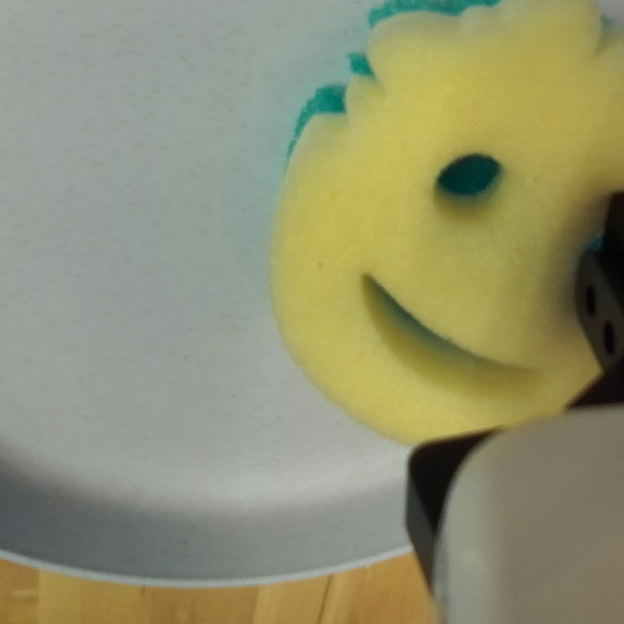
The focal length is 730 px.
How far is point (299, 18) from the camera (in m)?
0.16
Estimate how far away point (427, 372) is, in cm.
16.4
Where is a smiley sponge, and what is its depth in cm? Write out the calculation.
Position in the image: (449, 235)
Edges: (337, 404), (611, 25)
Apparent size = √((611 - 337)² + (404 - 25)²) = 468 px
Actual size ≈ 9.7 cm
Distance from the camera = focal length × actual size / apparent size = 730 × 9.7 / 468 = 15.1 cm
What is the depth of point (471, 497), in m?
0.07
